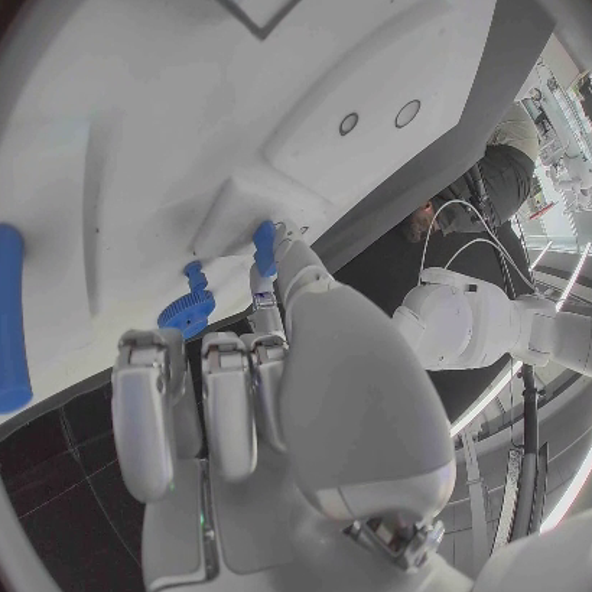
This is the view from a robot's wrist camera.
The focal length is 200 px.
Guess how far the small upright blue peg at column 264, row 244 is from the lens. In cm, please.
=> 13.3cm.
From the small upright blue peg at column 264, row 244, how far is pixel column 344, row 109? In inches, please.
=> 3.3in.
